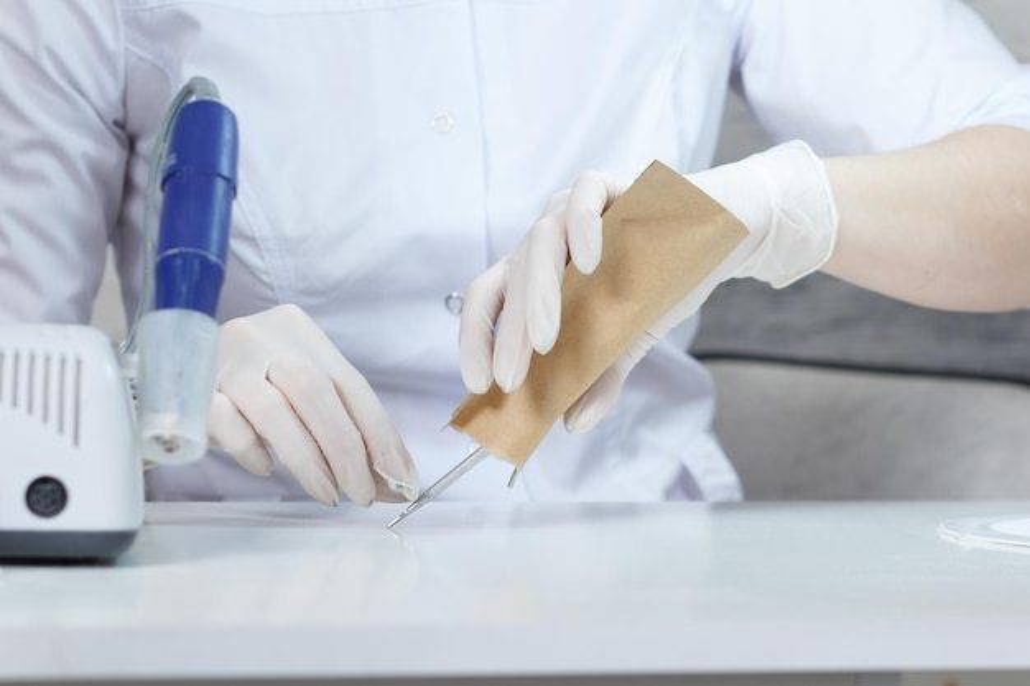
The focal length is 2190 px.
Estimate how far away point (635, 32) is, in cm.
124.2
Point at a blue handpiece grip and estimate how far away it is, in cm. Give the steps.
Position in the image: (196, 208)
Edge pixels: (186, 308), (208, 101)
Size in the image = sqrt((208 - 186)**2 + (308 - 101)**2) = 208 px
True size ~ 8.0 cm
Distance from the camera = focal length * true size / size in the image = 2190 * 8.0 / 208 = 84.2 cm
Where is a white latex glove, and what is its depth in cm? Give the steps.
Position in the image: (575, 234)
Edge pixels: (459, 343), (828, 185)
Size in the image = sqrt((828 - 459)**2 + (343 - 185)**2) = 401 px
True size ~ 18.8 cm
Distance from the camera = focal length * true size / size in the image = 2190 * 18.8 / 401 = 102.7 cm
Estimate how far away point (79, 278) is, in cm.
125.6
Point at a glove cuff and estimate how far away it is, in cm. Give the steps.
Position in the image: (779, 211)
Edge pixels: (754, 155), (807, 275)
Size in the image = sqrt((807 - 754)**2 + (275 - 155)**2) = 131 px
True size ~ 6.6 cm
Distance from the camera = focal length * true size / size in the image = 2190 * 6.6 / 131 = 110.3 cm
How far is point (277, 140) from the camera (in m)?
1.22
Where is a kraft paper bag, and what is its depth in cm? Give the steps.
Position in the image: (609, 306)
Edge pixels: (487, 448), (705, 194)
Size in the image = sqrt((705 - 487)**2 + (448 - 194)**2) = 335 px
True size ~ 14.3 cm
Distance from the camera = focal length * true size / size in the image = 2190 * 14.3 / 335 = 93.5 cm
